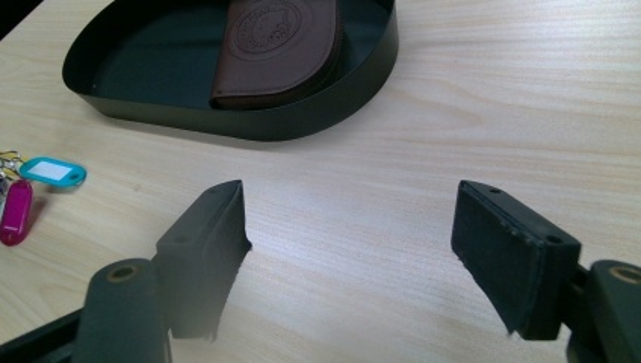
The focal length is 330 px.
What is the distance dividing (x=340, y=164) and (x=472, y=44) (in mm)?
115

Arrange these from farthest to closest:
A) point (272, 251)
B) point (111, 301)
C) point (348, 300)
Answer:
point (272, 251) > point (348, 300) > point (111, 301)

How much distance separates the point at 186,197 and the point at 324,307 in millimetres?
115

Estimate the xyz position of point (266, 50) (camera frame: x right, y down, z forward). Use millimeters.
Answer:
(-34, -84, 211)

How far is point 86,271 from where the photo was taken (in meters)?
0.20

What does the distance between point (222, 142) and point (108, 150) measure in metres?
0.10

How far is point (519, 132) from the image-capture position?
0.553ft

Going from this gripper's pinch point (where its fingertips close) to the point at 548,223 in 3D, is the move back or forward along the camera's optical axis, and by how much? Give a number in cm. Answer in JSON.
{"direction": "back", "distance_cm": 4.0}

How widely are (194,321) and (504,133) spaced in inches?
6.61

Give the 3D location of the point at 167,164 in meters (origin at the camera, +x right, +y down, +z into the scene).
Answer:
(-0.107, -0.012, 0.230)

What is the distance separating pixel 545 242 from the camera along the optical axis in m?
0.07

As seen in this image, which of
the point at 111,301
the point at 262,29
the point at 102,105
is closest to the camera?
the point at 111,301

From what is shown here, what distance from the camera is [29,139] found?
298mm

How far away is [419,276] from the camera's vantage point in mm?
148

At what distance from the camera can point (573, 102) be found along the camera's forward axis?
16.8cm

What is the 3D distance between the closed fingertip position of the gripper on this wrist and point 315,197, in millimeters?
72

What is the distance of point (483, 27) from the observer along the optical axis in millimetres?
210

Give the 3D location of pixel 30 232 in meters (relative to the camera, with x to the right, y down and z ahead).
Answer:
(-0.208, 0.037, 0.235)

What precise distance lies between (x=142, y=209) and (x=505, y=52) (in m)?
0.25

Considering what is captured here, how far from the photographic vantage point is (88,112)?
29.1cm

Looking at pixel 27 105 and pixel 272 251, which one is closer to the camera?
pixel 272 251

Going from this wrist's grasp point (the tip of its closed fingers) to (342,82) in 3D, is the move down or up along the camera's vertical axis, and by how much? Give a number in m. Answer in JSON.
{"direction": "up", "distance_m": 0.061}

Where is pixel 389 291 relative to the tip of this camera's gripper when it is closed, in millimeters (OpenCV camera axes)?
(23, 43, 36)

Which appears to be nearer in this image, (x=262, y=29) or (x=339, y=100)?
(x=339, y=100)

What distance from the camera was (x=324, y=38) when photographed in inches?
7.99

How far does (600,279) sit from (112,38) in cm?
41.0

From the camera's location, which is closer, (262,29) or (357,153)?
(357,153)
